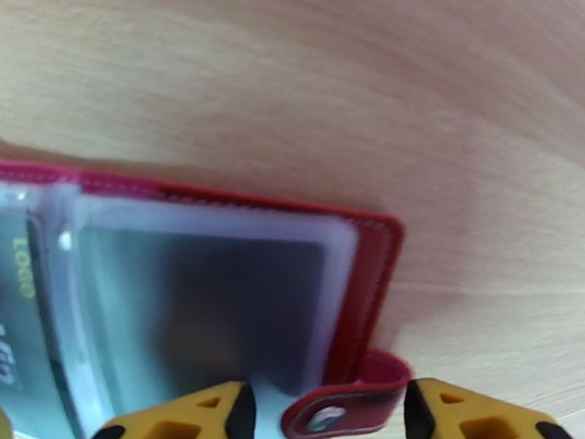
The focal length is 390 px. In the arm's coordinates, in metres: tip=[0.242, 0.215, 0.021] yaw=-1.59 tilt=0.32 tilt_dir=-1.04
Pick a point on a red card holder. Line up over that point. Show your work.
Red card holder: pixel (352, 390)
Spot straight below the gripper: (335, 399)
Error right in the picture ≈ 0.004 m
Error up in the picture ≈ 0.005 m
Picture right, in the arm's axes = (cos(yaw), sin(yaw)) = (cos(-1.59), sin(-1.59)) = (-0.019, -1.000)
Picture up, in the arm's axes = (-sin(yaw), cos(yaw)) = (1.000, -0.019)
Move = error right × picture right + error up × picture up = 0.004 × (-0.019, -1.000) + 0.005 × (1.000, -0.019) = (0.005, -0.004) m
New position = tip + move = (0.242, 0.215) + (0.005, -0.004) = (0.247, 0.211) m
Distance to move = √(0.005² + (-0.004)²) = 0.006 m
Lined up already (within 0.02 m)? 0.006 < 0.02, so yes
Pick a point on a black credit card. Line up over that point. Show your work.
Black credit card: pixel (6, 269)
Spot straight below the gripper: (335, 399)
Error right in the picture ≈ -0.079 m
Error up in the picture ≈ 0.040 m
Picture right, in the arm's axes = (cos(yaw), sin(yaw)) = (cos(-1.59), sin(-1.59)) = (-0.019, -1.000)
Picture up, in the arm's axes = (-sin(yaw), cos(yaw)) = (1.000, -0.019)
Move = error right × picture right + error up × picture up = -0.079 × (-0.019, -1.000) + 0.040 × (1.000, -0.019) = (0.042, 0.078) m
New position = tip + move = (0.242, 0.215) + (0.042, 0.078) = (0.284, 0.293) m
Distance to move = √(0.042² + 0.078²) = 0.089 m
Lined up already (within 0.02 m)? 0.089 ≥ 0.02, so no
